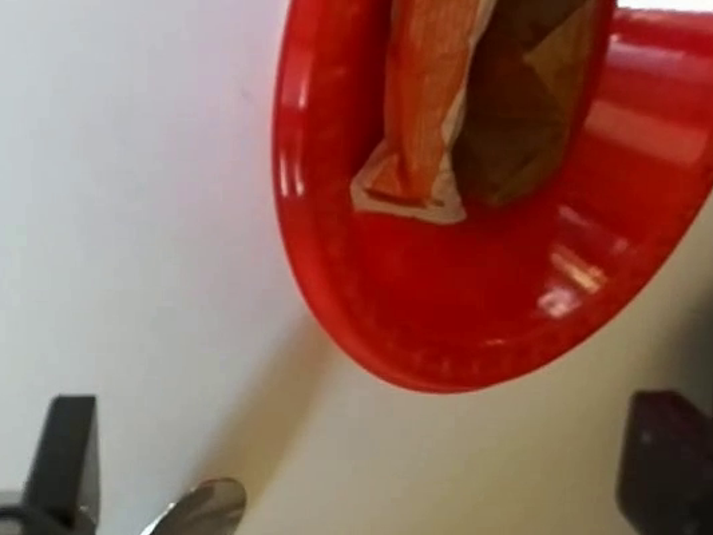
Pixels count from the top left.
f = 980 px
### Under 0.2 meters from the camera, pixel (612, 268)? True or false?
false

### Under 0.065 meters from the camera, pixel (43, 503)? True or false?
false

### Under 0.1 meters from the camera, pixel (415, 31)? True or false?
false

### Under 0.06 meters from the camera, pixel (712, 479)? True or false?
false

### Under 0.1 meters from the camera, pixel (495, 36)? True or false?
false

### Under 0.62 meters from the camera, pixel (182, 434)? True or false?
true

